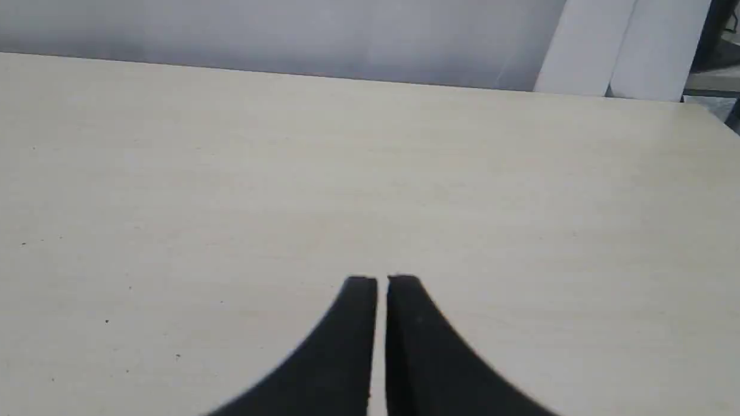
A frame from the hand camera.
Estimate the camera's range to the point at 175,126. -> 21.2 inches
Can you tell how far the point at 461,225 is from the camera? -> 17.8 inches
Please verify whether the lens is less than 7 inches from the point at 261,347. (Y/N) -> N
